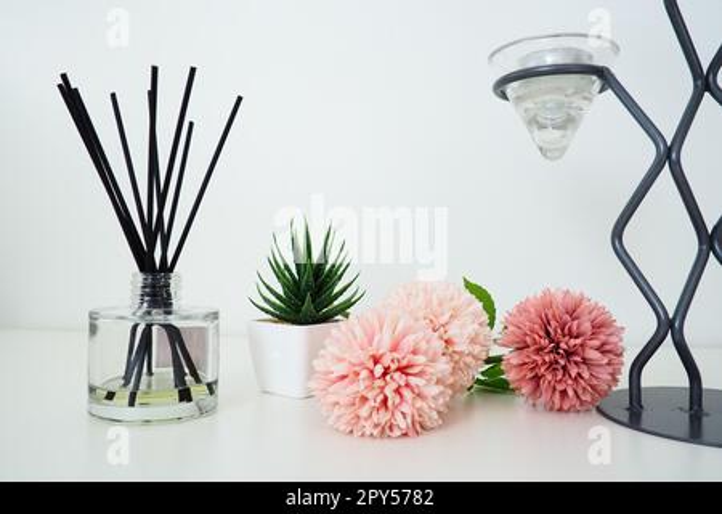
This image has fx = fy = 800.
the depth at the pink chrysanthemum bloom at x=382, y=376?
Around 42.2 cm.
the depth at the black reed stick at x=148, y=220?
Around 47.4 cm.
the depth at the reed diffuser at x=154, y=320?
Around 46.2 cm.
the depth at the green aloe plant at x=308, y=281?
Around 52.9 cm.
